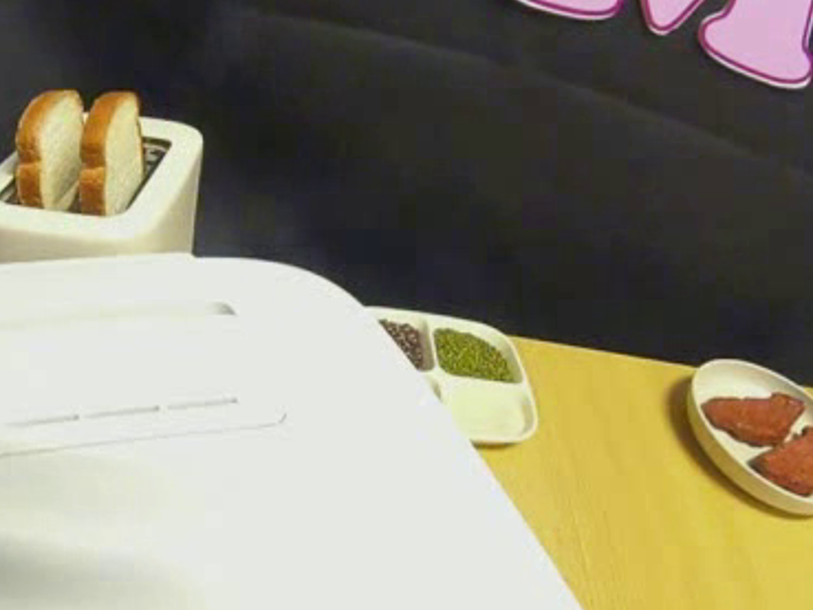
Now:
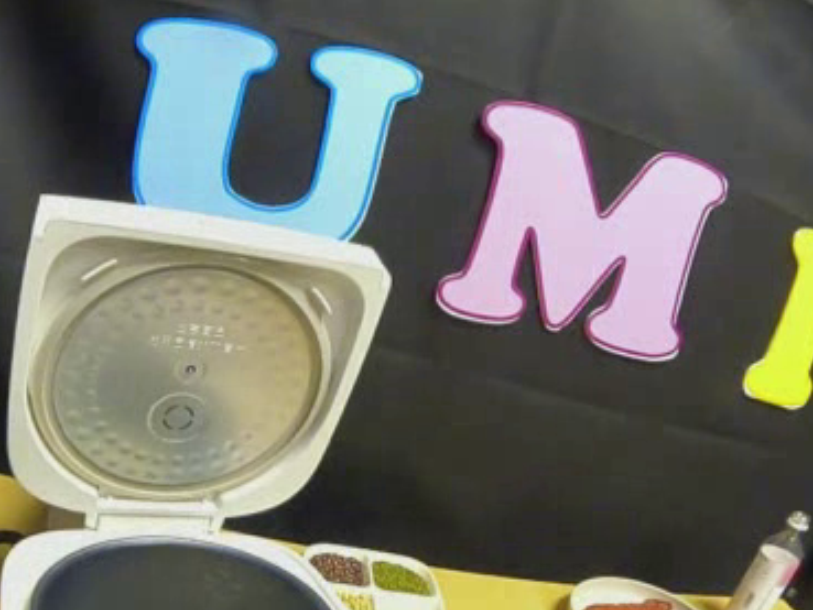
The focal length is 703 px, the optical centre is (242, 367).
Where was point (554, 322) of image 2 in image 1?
[660, 24]
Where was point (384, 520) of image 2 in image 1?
[447, 271]
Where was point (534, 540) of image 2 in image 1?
[640, 300]
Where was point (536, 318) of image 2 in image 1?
[637, 16]
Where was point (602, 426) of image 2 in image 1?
[719, 160]
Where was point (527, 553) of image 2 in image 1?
[632, 318]
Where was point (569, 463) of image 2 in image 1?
[681, 214]
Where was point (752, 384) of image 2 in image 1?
out of view
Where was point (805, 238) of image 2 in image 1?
out of view
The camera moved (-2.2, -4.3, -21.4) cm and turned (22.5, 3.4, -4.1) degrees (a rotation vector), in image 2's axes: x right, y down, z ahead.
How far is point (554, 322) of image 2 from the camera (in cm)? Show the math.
Match in image 1: (660, 24)
Lens distortion: too large to triangulate
Depth by eye ≈ 81.8 cm
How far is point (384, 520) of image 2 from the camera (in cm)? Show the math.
Match in image 1: (447, 271)
Lens distortion: too large to triangulate
Depth by eye ≈ 89.6 cm
